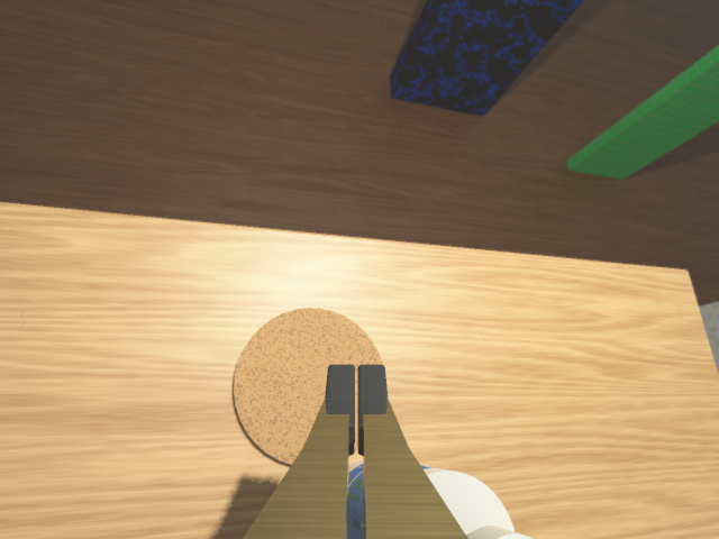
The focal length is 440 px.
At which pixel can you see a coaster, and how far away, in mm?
[294,375], 259 mm

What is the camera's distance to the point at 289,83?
1.430 meters

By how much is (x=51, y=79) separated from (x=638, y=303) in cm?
145.9

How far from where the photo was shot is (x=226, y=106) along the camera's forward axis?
133.2 cm

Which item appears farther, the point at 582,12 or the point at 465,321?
the point at 582,12

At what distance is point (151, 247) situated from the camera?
26.2 cm

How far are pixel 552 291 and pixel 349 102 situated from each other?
50.71 inches

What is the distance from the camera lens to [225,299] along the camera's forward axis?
26.6 cm

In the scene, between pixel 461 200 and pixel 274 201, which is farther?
pixel 461 200

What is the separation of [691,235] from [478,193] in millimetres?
985

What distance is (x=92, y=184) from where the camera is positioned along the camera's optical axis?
113.6 centimetres

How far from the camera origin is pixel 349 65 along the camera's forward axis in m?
1.534

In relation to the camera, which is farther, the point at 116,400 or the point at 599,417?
the point at 599,417

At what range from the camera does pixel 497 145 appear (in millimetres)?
1623

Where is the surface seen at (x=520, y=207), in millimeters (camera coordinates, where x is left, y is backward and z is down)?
(-571, -1557, -221)

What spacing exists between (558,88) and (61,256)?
2.028 metres

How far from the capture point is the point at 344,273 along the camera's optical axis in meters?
0.295

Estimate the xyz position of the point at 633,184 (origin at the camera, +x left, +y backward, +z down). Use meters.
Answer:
(-1.107, -1.781, -0.343)
